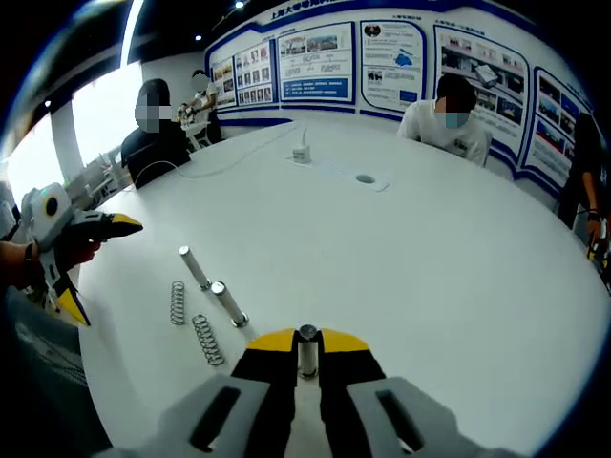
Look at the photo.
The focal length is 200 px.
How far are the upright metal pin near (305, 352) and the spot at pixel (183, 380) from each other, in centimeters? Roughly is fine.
The distance is about 13 centimetres.
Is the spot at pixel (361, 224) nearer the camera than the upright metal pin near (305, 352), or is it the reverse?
It's the upright metal pin near (305, 352).
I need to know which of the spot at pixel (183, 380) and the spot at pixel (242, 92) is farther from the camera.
I think the spot at pixel (242, 92).
